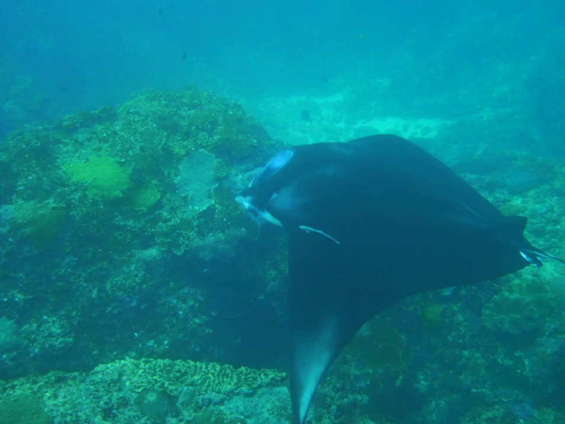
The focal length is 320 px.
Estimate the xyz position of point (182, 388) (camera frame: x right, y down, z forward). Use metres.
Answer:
(-1.15, 2.08, 3.79)

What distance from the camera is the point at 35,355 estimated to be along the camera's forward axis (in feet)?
13.7

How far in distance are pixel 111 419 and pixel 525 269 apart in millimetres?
5725

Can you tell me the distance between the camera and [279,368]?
416 cm

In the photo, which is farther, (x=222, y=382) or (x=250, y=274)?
(x=250, y=274)

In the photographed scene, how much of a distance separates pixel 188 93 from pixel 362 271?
21.4ft

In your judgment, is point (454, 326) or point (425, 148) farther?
point (425, 148)

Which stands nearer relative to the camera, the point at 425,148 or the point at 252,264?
the point at 252,264

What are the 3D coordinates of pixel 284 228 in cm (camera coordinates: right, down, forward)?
(4, 19, 371)

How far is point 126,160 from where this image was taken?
18.0ft

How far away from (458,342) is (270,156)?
475 cm

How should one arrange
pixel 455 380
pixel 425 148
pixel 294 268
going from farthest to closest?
pixel 425 148 > pixel 455 380 > pixel 294 268

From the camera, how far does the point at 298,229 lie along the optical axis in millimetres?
3519

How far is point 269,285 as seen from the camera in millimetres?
4534

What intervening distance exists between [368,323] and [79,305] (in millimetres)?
3826

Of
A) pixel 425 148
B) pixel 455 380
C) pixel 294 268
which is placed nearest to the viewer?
pixel 294 268

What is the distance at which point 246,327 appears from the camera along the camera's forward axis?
4.37 m

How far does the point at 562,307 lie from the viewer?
4.06 m

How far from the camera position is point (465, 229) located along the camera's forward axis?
3424 mm

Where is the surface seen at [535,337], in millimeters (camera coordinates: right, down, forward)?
(3288, 1632, 3881)

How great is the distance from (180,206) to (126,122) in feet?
7.98

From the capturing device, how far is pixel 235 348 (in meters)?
4.30

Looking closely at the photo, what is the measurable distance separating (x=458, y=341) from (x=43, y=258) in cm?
571
